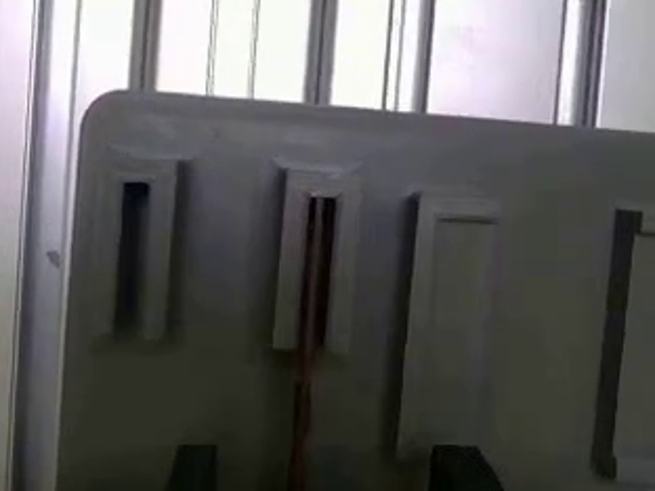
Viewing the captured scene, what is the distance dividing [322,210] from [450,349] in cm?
4.3

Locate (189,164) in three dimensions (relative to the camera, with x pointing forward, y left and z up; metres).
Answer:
(0.175, 0.029, 0.017)

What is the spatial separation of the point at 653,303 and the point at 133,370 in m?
0.113

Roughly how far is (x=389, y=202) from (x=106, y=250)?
6.1 centimetres

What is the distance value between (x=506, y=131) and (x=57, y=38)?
0.102 metres

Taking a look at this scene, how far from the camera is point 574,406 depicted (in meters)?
0.190

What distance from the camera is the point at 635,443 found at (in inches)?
7.28

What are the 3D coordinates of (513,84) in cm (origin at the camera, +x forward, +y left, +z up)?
(19.0, -4.2, 3.6)

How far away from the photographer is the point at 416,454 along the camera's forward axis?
0.181m

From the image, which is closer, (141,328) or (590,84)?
(141,328)

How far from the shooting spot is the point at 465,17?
0.618 feet

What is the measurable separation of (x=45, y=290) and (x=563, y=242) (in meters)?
0.116

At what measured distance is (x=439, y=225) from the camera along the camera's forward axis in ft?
0.580

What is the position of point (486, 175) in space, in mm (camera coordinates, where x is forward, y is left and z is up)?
(182, -34, 15)

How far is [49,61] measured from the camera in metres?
0.181

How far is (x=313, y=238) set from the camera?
0.537 feet

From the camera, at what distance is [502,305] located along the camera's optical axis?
18.5 centimetres

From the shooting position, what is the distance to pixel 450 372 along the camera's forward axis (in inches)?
7.04

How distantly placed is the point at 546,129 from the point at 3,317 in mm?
128
